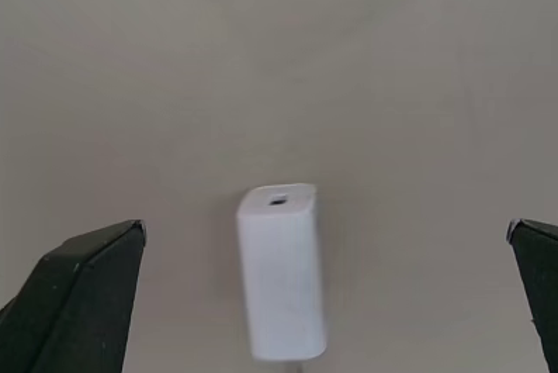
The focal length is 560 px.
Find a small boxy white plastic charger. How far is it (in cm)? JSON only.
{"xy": [276, 217], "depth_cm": 16.4}
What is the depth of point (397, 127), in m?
0.19
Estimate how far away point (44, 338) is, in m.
0.06
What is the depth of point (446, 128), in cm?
18.6
